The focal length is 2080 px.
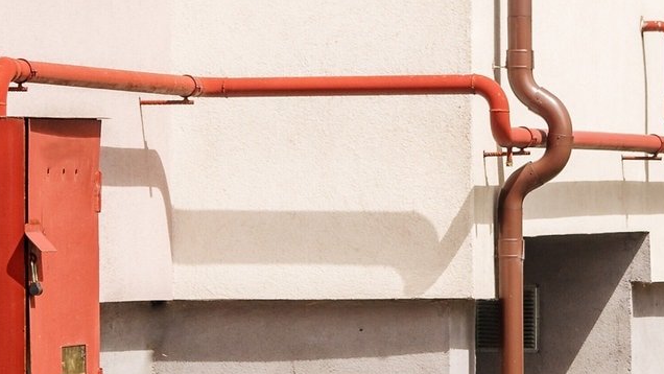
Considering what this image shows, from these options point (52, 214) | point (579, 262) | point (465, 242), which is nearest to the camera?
point (52, 214)

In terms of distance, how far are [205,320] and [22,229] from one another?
2.67 m

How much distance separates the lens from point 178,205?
12.3 m

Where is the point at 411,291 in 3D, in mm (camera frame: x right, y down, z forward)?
(458, 601, 11926)

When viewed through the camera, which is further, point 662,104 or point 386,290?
point 662,104

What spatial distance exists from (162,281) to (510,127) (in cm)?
223

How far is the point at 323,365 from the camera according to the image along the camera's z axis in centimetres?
1213

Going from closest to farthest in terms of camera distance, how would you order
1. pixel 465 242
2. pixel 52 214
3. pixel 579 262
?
pixel 52 214 < pixel 465 242 < pixel 579 262

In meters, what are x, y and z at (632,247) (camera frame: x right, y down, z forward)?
(2.02, 0.40, 13.99)

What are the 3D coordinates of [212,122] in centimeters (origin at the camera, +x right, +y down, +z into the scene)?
(-70, -38, 1226)

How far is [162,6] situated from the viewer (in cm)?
1228

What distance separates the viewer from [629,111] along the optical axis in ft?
45.6

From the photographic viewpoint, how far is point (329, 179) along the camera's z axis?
12.1 meters

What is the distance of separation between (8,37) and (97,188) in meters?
1.17

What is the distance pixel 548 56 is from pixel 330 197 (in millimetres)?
1804

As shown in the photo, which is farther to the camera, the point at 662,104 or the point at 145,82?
the point at 662,104

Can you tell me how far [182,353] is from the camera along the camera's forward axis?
12.4 meters

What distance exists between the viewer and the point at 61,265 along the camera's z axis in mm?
10159

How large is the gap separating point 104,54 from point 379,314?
2.17 metres

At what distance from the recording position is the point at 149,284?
12.1 m

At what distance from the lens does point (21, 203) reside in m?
9.88

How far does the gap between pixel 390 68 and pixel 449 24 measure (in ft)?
1.39
